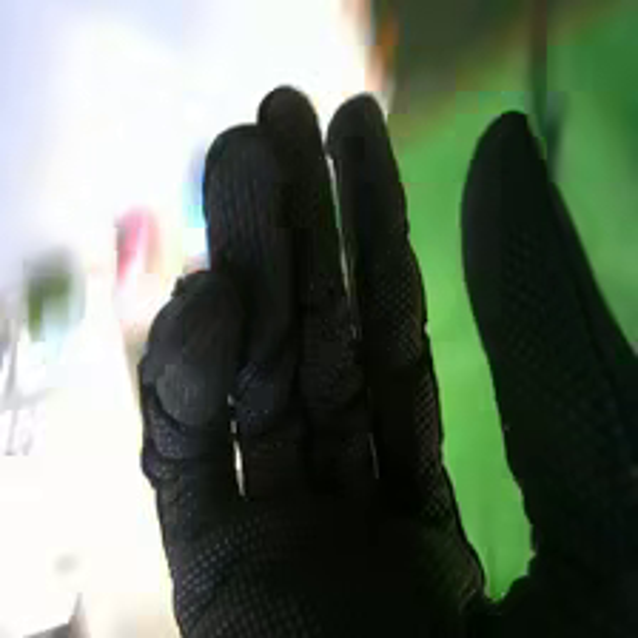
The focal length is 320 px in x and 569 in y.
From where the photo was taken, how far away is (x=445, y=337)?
1.335 m
